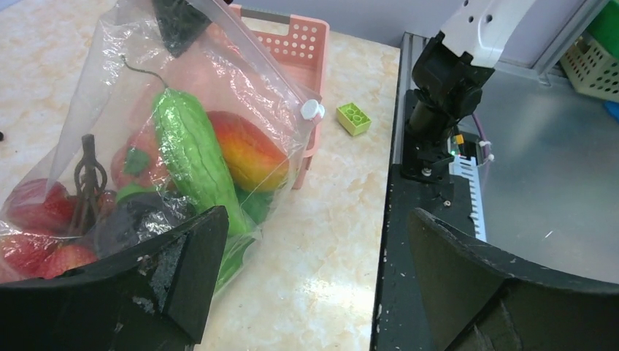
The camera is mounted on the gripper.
The green block at <353, 118>, when compared with the red-yellow mango at <248, 157> in the photo, sits on the right.
Pushing the red-yellow mango at <248, 157> to the green block at <353, 118> moves it, in depth from the camera, farther
